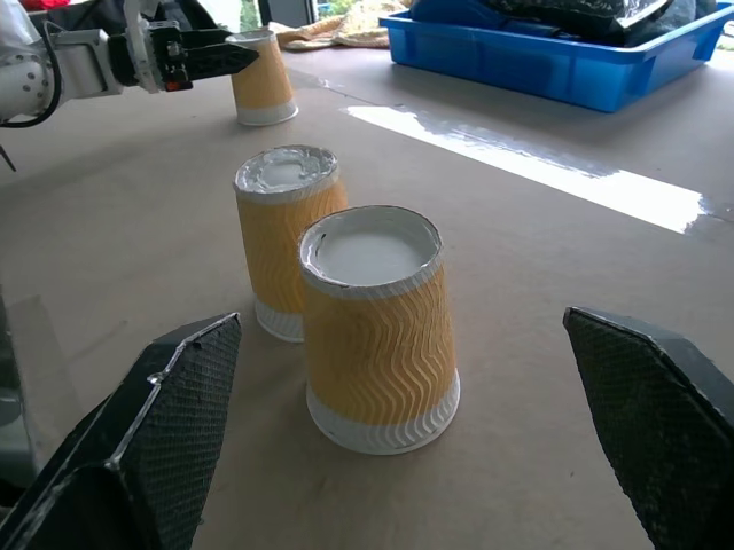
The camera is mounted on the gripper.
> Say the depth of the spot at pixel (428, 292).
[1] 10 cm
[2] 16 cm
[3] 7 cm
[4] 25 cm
2
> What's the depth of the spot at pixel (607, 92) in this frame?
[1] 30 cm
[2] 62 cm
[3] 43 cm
3
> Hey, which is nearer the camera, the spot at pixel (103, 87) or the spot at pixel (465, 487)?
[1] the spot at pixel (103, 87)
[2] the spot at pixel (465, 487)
2
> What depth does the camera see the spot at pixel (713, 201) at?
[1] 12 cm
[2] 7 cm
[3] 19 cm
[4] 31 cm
4
